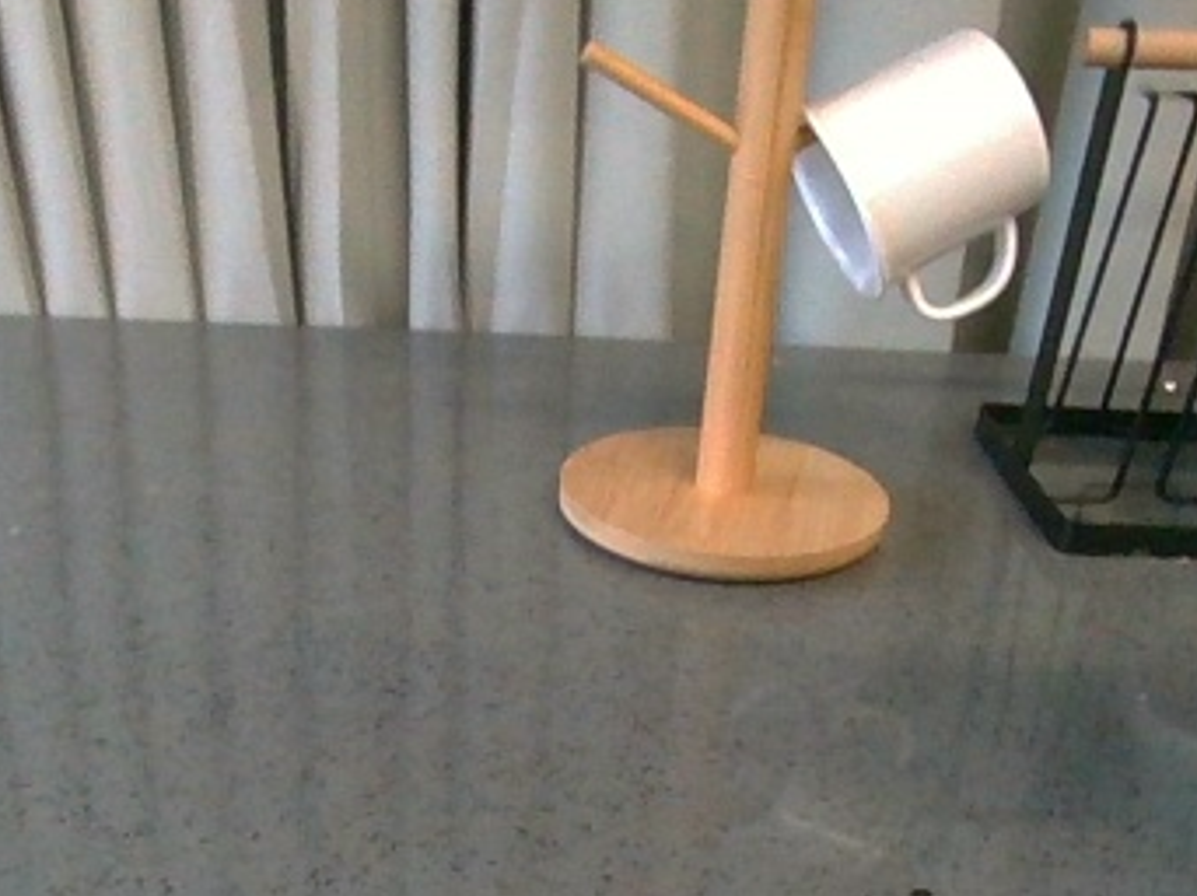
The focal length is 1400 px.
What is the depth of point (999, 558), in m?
0.52
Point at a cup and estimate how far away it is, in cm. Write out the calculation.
Location: (925, 162)
Edge pixels: (827, 241), (1042, 130)
Size in the image = √((1042 − 827)² + (241 − 130)²) = 242 px
True size ≈ 7.9 cm
Depth = focal length × true size / size in the image = 1400 × 7.9 / 242 = 45.7 cm
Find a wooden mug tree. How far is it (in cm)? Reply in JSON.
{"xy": [715, 498], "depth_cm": 51.9}
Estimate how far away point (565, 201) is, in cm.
69.8
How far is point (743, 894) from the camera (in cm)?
33.9
